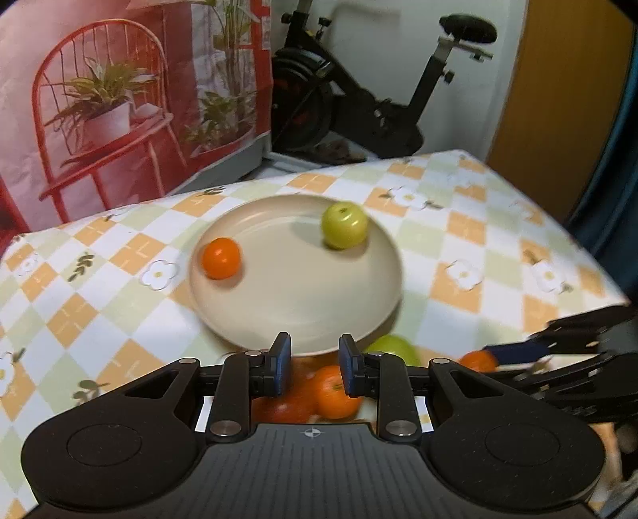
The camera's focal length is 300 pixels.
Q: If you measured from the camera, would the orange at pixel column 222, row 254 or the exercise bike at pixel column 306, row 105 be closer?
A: Between the orange at pixel column 222, row 254 and the exercise bike at pixel column 306, row 105, the one closer to the camera is the orange.
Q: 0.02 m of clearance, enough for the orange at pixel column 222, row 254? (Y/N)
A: N.
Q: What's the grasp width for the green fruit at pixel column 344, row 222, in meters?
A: For the green fruit at pixel column 344, row 222, the width is 0.045 m.
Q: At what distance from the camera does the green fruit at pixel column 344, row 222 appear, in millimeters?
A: From where the picture was taken, the green fruit at pixel column 344, row 222 is about 285 mm away.
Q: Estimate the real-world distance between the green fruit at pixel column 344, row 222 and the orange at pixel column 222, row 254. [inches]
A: The actual distance between the green fruit at pixel column 344, row 222 and the orange at pixel column 222, row 254 is close to 4.7 in.
